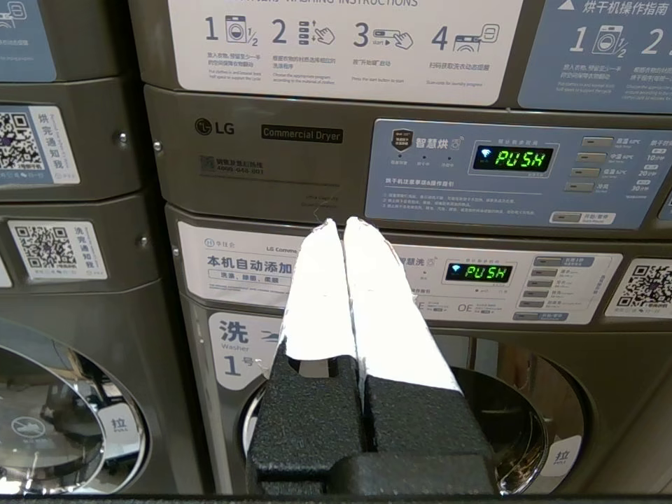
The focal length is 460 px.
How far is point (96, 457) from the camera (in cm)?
79.0
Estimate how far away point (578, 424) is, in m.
0.674
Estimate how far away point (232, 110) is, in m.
0.418
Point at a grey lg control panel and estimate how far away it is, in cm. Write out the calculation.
Position in the image: (415, 169)
Edges: (369, 169), (664, 180)
Size in pixels = √((664 − 369)² + (180 − 169)²) = 295 px
Physical size ≈ 28.3 cm
Distance from the camera = focal length × physical size / size in pixels = 460 × 28.3 / 295 = 44.1 cm
